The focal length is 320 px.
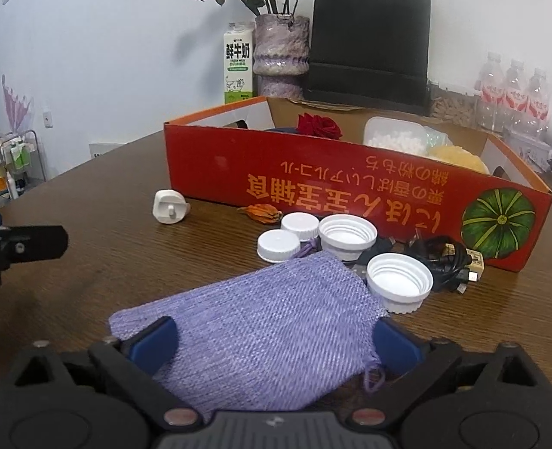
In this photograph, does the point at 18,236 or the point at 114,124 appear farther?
the point at 114,124

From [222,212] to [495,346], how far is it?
0.229 metres

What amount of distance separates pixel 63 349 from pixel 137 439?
0.442 feet

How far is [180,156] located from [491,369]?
0.891ft

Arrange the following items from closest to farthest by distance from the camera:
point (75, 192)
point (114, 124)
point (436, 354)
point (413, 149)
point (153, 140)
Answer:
point (436, 354) < point (413, 149) < point (75, 192) < point (153, 140) < point (114, 124)

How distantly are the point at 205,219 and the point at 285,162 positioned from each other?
8.1 cm

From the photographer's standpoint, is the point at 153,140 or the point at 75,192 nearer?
the point at 75,192

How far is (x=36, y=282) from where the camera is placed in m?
0.184

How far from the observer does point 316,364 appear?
0.131 meters

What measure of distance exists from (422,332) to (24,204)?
0.424m

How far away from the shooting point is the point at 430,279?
0.168m

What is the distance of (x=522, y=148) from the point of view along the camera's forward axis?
1.603 ft

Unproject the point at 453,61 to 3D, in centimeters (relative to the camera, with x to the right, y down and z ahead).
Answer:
(40.1, -37.8, 57.9)

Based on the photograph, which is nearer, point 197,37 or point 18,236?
point 18,236

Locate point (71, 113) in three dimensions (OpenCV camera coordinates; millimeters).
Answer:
(-913, -513, 1161)

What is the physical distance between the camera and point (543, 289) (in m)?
0.182

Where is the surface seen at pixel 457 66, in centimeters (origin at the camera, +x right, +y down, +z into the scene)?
(41.0, -36.7, 58.1)

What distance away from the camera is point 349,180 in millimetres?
224

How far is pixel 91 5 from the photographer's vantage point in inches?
33.99

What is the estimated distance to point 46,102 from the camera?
47.48 inches

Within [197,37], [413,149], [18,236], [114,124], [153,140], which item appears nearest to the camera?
[18,236]

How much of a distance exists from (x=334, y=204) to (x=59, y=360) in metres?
0.207

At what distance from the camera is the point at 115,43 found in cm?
91.4
